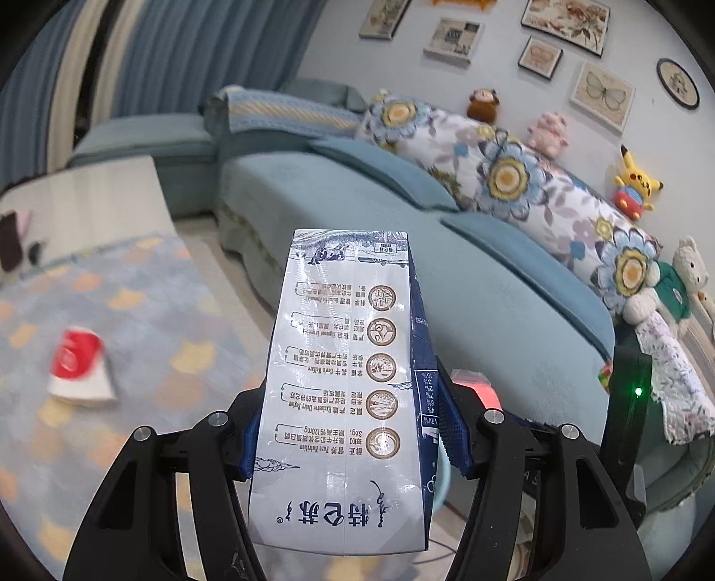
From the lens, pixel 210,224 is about 1181 mm away.
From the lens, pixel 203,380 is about 251 mm away.
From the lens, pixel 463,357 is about 450 mm away.
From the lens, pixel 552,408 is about 372 mm away.
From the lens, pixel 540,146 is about 830 mm away.
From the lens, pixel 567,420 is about 355 mm away.
